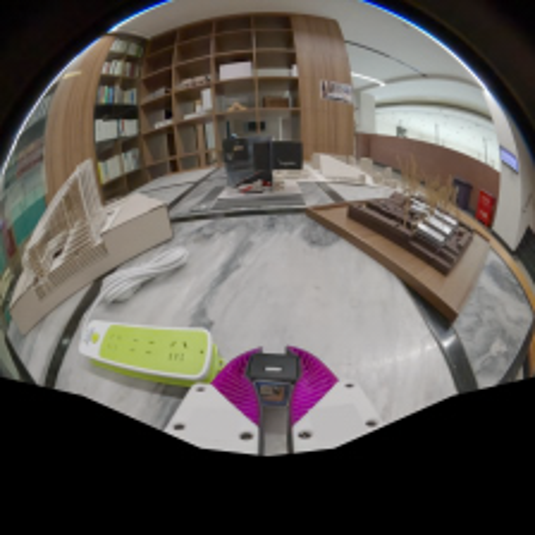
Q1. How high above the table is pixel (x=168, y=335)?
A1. Its height is 0.031 m.

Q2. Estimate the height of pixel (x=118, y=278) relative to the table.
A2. Its height is 0.035 m.

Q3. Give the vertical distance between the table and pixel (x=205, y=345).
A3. It's 0.031 m up.

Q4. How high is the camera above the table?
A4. It's 0.201 m up.

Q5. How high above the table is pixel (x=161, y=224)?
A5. Its height is 0.044 m.

